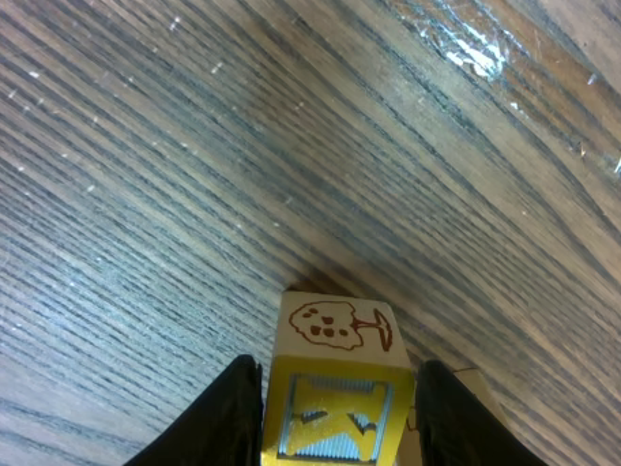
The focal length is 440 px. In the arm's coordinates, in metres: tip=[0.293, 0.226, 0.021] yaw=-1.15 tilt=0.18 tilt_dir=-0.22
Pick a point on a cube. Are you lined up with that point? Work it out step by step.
Cube: pixel (341, 397)
Going straight down, the gripper lands at: (349, 381)
Offset right in the image: about -0.002 m
Offset up in the image: about 0.001 m
Image right, in the arm's axes = (cos(yaw), sin(yaw)) = (cos(-1.15), sin(-1.15)) = (0.408, -0.913)
Image up, in the arm's axes = (-sin(yaw), cos(yaw)) = (0.913, 0.408)
Move = offset right * image right + offset up * image up = -0.002 * (0.408, -0.913) + 0.001 * (0.913, 0.408) = (0.000, 0.002) m
Target = tip + move = (0.293, 0.226) + (0.000, 0.002) = (0.293, 0.228) m
Length of the move = sqrt(0.000^2 + 0.002^2) = 0.002 m
Lined up (within 0.02 m)? 0.002 < 0.02, so yes
